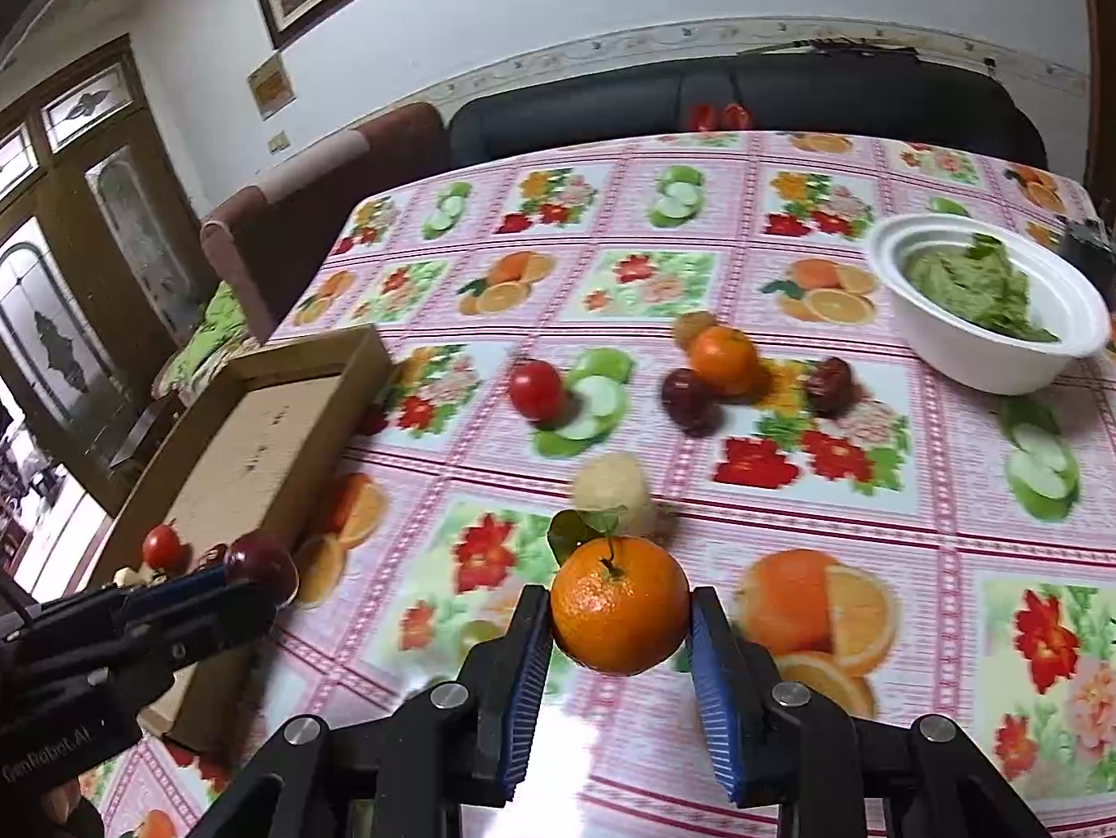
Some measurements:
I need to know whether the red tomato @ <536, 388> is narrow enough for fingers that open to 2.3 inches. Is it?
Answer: Yes
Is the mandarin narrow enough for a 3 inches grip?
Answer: Yes
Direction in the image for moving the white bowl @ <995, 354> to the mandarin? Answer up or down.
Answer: Down
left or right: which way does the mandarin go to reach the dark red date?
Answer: Right
